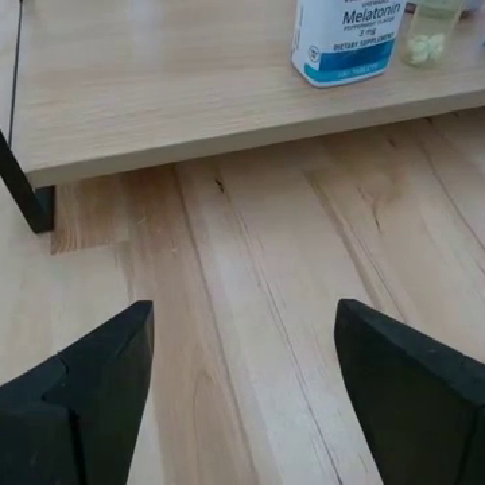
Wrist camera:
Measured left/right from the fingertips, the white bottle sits 5.5 cm right.
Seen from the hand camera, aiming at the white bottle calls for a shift up.
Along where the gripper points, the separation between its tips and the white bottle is 14.6 cm.
